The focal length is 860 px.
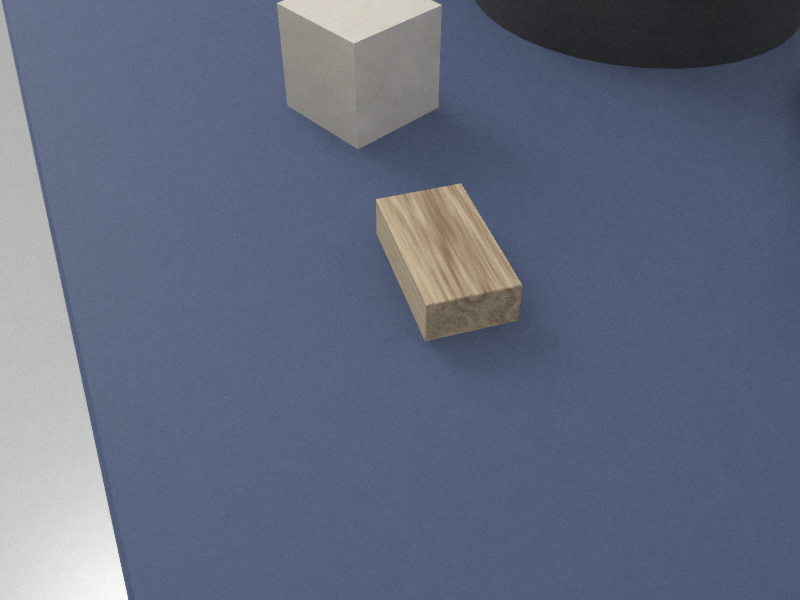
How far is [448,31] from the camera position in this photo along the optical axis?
473mm

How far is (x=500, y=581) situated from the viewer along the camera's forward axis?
23.7 cm

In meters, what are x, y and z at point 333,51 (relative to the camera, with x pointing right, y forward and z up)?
(-0.029, 0.367, 0.106)

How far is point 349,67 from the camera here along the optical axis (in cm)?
36.4

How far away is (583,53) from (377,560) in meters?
0.31

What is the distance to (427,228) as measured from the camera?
1.051ft

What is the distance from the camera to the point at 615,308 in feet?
1.03

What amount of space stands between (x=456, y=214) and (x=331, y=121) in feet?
0.33

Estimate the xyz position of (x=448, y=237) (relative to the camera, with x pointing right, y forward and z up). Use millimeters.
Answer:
(18, 316, 23)

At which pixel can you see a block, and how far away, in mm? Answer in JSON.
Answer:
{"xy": [447, 262], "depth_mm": 306}

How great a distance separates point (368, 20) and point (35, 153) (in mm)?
163

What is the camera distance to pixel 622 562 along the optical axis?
24.2cm

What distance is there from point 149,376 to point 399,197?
4.56 inches

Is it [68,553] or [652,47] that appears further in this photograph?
[68,553]

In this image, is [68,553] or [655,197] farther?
[68,553]

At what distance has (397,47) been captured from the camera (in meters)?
0.37

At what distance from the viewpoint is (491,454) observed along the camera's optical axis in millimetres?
268

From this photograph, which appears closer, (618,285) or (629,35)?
(618,285)
